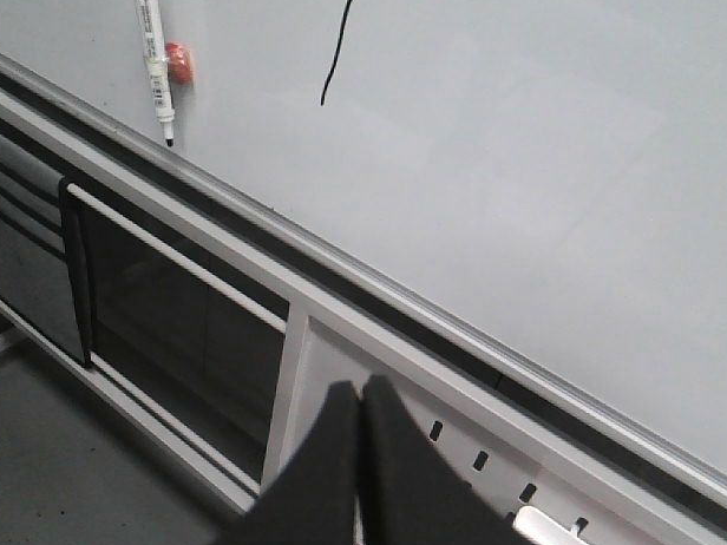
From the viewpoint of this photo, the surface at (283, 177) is 41.6 cm away.
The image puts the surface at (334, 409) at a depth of 9.8 cm.
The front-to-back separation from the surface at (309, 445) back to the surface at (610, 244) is 21.8 cm.
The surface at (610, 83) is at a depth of 27.0 cm.
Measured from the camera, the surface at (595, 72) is 27.1 cm away.
